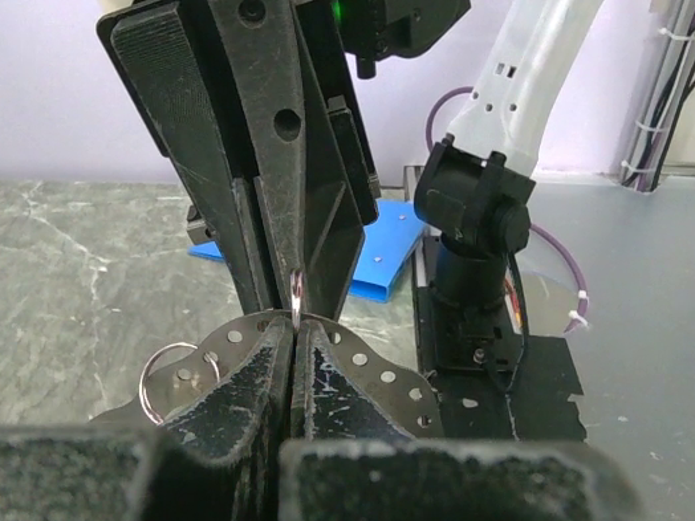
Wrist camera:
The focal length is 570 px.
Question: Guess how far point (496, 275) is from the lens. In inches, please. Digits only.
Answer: 19.6

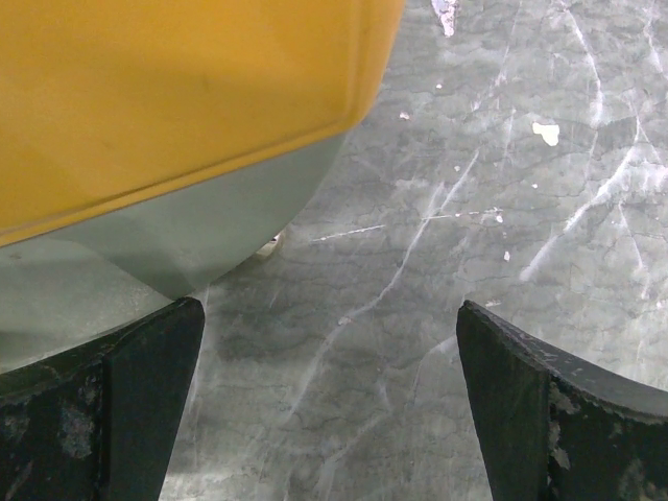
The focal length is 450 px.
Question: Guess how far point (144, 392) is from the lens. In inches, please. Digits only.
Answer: 4.2

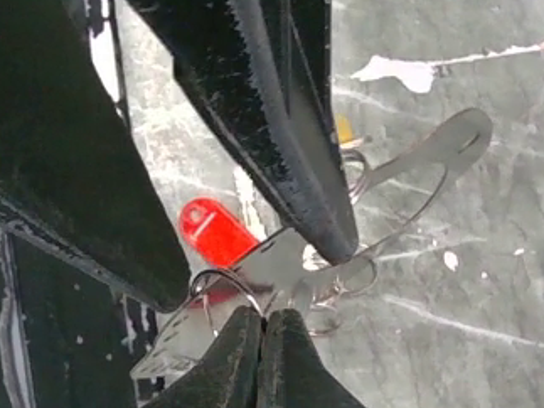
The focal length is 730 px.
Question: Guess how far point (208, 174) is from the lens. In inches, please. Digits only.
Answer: 12.9

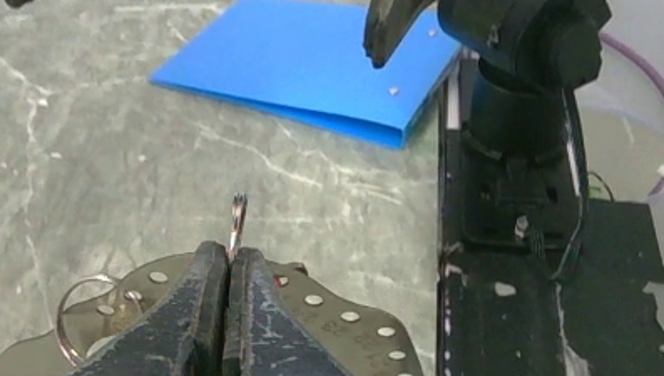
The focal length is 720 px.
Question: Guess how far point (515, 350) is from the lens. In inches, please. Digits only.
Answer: 15.5

